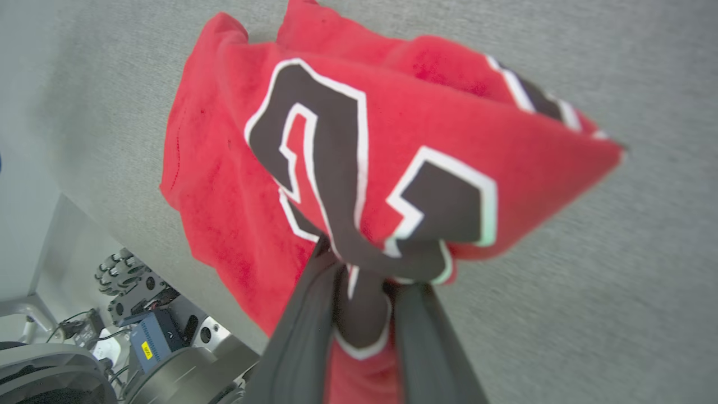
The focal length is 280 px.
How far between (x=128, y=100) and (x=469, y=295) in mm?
305

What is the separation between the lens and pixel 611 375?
13.0 cm

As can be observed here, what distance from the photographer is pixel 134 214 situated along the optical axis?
0.794ft

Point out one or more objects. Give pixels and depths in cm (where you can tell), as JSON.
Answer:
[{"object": "blue box", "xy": [154, 340], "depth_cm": 49.2}, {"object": "garment", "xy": [393, 141]}]

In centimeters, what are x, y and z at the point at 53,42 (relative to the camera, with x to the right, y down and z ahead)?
(-33.1, -17.1, 27.9)

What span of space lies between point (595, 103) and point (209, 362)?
1.695ft

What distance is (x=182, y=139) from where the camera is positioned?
0.180m

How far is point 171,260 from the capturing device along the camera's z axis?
0.232 meters

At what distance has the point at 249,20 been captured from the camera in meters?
0.192

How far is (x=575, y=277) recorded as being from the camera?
0.439 feet

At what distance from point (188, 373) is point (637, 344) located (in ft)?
1.548

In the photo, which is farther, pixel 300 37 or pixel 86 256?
pixel 86 256

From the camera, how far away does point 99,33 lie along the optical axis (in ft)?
0.821

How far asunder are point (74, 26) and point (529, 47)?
414mm

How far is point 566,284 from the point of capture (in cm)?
13.5

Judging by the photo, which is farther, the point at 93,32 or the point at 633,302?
the point at 93,32

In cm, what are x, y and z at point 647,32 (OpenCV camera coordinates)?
(14.1, -8.1, 12.5)
